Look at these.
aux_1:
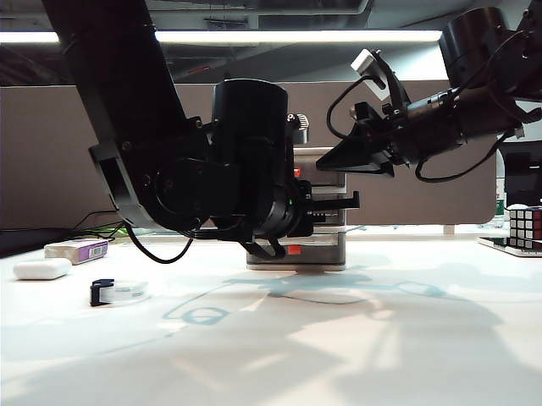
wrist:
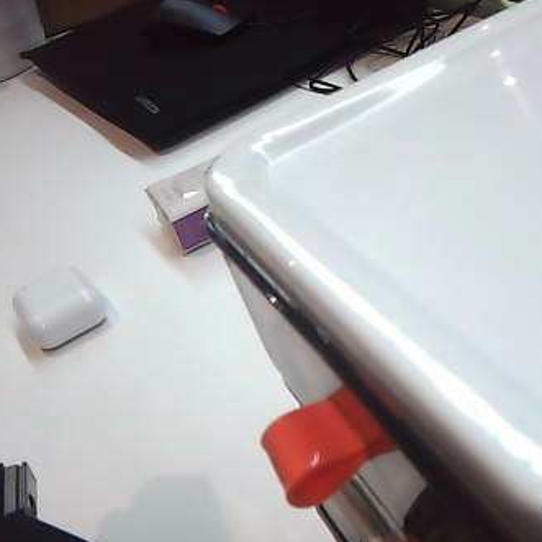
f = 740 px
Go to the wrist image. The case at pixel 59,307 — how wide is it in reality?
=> approx. 4.6 cm
